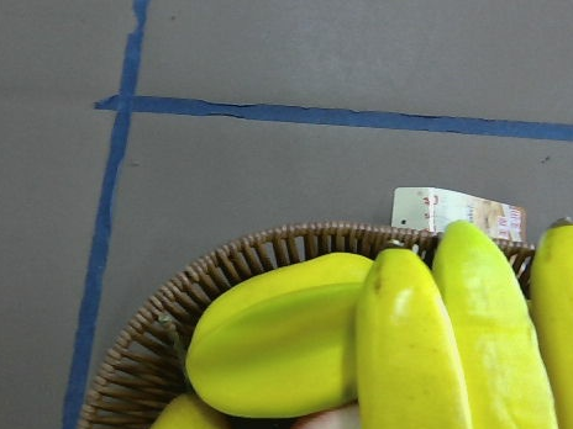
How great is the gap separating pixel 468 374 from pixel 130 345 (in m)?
0.155

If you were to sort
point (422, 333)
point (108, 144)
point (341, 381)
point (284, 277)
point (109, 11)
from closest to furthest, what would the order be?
point (422, 333)
point (341, 381)
point (284, 277)
point (108, 144)
point (109, 11)

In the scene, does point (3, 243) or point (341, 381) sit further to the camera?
point (3, 243)

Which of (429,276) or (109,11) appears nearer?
(429,276)

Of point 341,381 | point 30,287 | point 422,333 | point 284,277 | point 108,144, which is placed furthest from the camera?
point 108,144

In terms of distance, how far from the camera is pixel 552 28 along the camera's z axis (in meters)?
0.352

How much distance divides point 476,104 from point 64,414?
28.5 centimetres

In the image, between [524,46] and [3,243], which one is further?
[524,46]

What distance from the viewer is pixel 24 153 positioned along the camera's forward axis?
1.075ft

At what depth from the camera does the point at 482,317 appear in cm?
20.1

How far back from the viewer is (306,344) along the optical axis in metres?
0.231

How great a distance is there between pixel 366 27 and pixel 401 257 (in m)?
0.186

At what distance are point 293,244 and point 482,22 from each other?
19.1 centimetres

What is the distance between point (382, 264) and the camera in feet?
0.707

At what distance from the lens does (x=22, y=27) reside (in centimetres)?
35.0

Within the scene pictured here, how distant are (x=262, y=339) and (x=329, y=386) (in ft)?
0.108

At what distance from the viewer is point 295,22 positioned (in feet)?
1.155

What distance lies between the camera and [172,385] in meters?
0.274

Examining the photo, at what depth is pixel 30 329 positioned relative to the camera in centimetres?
30.1

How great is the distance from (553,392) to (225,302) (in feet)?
0.436

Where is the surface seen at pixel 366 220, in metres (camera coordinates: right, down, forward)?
(0.044, 0.003, 0.318)

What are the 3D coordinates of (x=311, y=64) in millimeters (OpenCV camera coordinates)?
(15, -89, 344)

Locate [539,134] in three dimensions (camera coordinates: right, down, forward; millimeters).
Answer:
(144, -45, 334)
